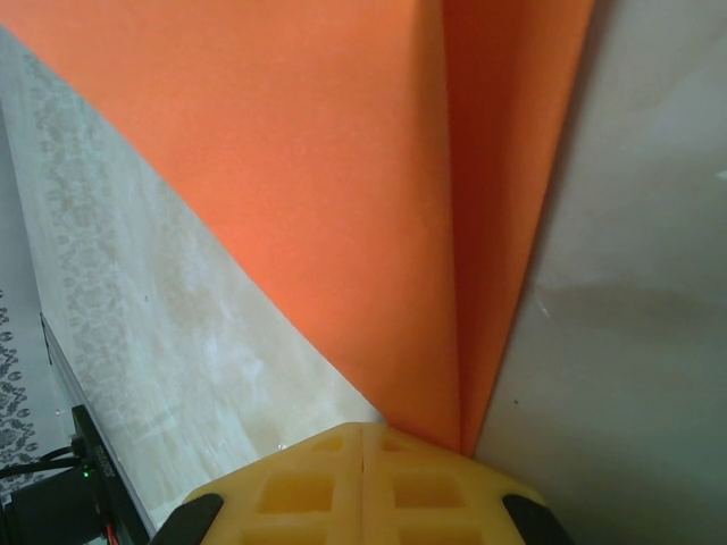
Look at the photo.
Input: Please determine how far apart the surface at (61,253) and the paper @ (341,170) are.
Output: 35.8 centimeters
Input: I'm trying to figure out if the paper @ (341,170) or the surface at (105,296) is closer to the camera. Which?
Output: the paper @ (341,170)
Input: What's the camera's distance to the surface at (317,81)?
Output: 7.9 centimeters
